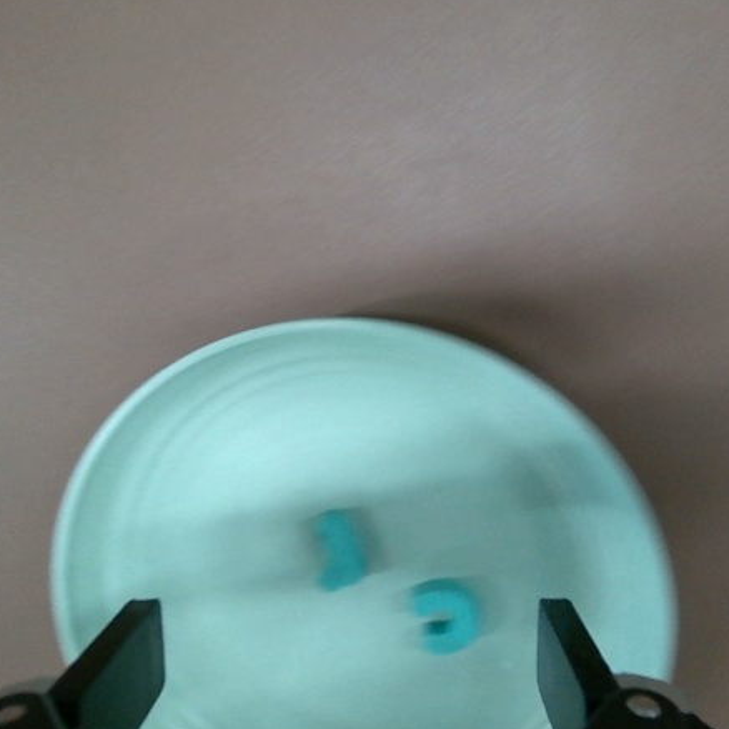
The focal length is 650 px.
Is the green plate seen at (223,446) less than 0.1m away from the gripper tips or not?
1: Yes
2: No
1
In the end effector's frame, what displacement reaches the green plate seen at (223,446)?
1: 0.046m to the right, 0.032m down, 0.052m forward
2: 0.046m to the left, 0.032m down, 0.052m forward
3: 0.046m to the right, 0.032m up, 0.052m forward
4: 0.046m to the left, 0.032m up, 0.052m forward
4
